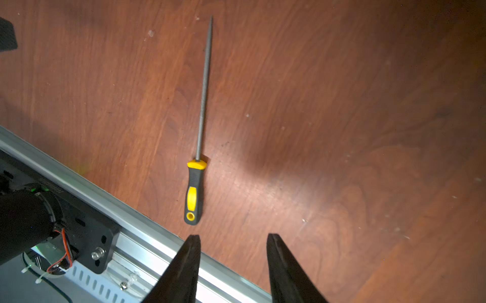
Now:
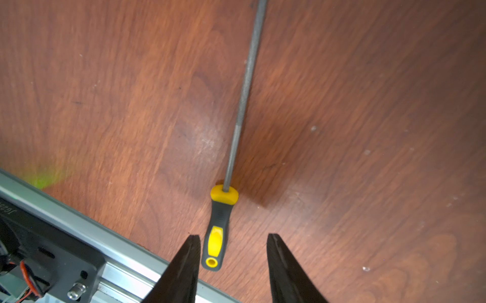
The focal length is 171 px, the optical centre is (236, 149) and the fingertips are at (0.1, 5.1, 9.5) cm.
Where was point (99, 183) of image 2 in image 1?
[119, 166]
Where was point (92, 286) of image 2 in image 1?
[109, 251]
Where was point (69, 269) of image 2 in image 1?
[94, 235]
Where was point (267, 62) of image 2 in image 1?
[215, 79]
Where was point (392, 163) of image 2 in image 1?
[300, 134]
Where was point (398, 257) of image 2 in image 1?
[325, 208]
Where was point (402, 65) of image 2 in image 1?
[289, 73]
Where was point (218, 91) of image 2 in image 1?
[189, 98]
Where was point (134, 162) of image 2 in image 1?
[141, 148]
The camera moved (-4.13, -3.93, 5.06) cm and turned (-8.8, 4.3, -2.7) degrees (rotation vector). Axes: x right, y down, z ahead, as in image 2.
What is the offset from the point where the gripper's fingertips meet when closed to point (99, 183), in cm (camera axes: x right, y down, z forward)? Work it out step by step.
Same point in image 1: (119, 166)
Lens distortion: small
Without the rotation = (119, 166) rotated by (8.8, -4.3, 2.7) degrees = (99, 134)
Shift in y = 134 - 183 = -49 px
Pixels from centre = 134 - 149 = -15 px
Depth = (focal length * move down - pixels from centre * move ahead) / shift = (171 * (-3.93) - (-15) * 5.06) / (-49) = (-672.03 - (-75.9)) / (-49) = -596.13 / (-49) = 12.2 cm
Right of the camera ≈ -9.8 cm
Down from the camera ≈ 2.2 cm
Offset = (right, down, depth) - fingertips = (-9.8, 2.2, 12.2) - (0.1, 5.1, 9.5) = (-9.9, -2.9, 2.7) cm
If I closed now, would that point be between the fingertips? no
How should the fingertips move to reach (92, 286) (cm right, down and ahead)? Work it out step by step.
Same point in image 1: (109, 251)
Lens distortion: small
Without the rotation = (109, 251) rotated by (8.8, -4.3, 2.7) degrees = (94, 217)
Shift in y = 217 - 286 = -69 px
Pixels from centre = 217 - 149 = 68 px
Depth = (focal length * move down - pixels from centre * move ahead) / shift = (171 * (-3.93) - 68 * 5.06) / (-69) = (-672.03 - 344.08) / (-69) = -1016.11 / (-69) = 14.7 cm
Right of the camera ≈ -12.4 cm
Down from the camera ≈ 11.1 cm
Offset = (right, down, depth) - fingertips = (-12.4, 11.1, 14.7) - (0.1, 5.1, 9.5) = (-12.5, 6.0, 5.2) cm
If I closed now, would that point be between the fingertips? no
